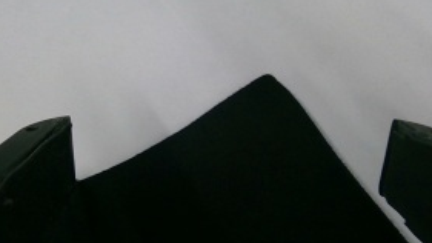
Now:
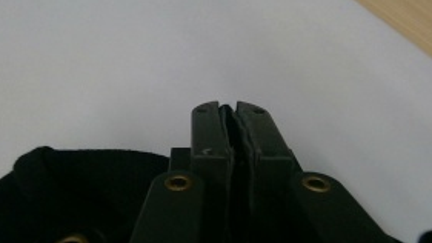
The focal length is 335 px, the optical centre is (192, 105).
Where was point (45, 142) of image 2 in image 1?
out of view
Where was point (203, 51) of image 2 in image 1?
[239, 61]
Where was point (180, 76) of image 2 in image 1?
[204, 101]
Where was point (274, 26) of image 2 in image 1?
[349, 23]
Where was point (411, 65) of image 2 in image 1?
out of view
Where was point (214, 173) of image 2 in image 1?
on the gripper
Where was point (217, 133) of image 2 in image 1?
on the gripper
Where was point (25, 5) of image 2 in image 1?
out of view
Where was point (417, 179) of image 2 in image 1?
out of view
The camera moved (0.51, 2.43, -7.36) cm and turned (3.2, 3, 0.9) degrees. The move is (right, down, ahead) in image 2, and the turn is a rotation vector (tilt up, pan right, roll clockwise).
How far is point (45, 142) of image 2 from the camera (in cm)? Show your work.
Match in image 1: out of view, so can't triangulate
Estimated depth ≈ 19.4 cm
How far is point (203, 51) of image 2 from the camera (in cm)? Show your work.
Match in image 1: (239, 61)
Lens distortion: small
With the camera's turn undone = (239, 61) rotated by (-3.2, -3, -0.9) degrees = (220, 80)
Parallax in y = 80 − 51 = 29 px
Pixels from centre = 80 − 105 = -25 px
Depth = (focal length × move down − pixels from centre × move ahead) ÷ parallax = (335 × 2.43 − (-25) × (-7.36)) ÷ 29 = (814.05 − 184) ÷ 29 = 630.05 ÷ 29 = 21.7 cm
